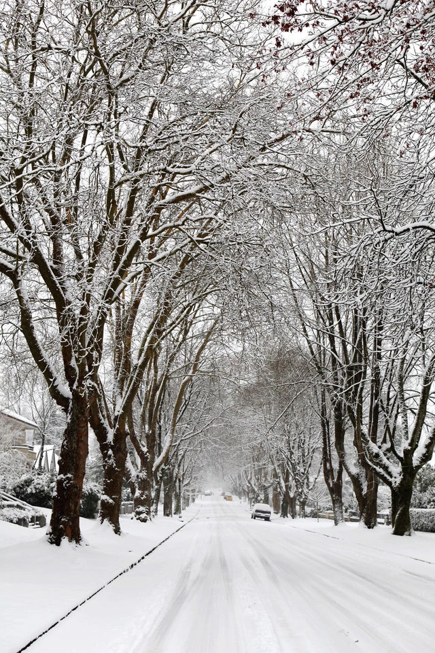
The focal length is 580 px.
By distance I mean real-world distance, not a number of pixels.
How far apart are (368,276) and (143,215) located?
170 inches

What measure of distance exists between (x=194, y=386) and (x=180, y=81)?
912 inches

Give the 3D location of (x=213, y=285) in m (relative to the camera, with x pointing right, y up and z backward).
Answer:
(-0.09, 0.96, -13.59)

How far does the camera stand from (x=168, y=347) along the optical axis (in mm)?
17750

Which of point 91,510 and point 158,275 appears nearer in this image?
point 158,275

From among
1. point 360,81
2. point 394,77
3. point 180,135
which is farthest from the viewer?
point 180,135

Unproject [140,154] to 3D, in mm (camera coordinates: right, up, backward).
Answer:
(-1540, 3440, -11570)

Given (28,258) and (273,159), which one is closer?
(28,258)

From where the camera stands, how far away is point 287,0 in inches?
214

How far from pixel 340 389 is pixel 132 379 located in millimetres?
9069

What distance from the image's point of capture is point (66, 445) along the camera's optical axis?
11344mm

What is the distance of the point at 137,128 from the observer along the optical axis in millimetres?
12320

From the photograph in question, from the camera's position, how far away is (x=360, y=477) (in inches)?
917

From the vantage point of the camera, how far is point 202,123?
11.0 metres

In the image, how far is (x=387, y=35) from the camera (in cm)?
595

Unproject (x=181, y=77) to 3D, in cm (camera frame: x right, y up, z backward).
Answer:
(-66, 453, -1058)

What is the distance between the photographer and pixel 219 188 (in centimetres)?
1045

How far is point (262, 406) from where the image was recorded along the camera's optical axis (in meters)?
33.2

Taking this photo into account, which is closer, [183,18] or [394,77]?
[394,77]

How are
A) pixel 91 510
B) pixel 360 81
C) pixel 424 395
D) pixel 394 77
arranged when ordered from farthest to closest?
pixel 91 510, pixel 424 395, pixel 394 77, pixel 360 81

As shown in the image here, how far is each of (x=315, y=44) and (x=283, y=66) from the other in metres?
0.42

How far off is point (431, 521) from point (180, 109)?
2047 centimetres

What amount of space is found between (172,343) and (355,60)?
12.5 meters
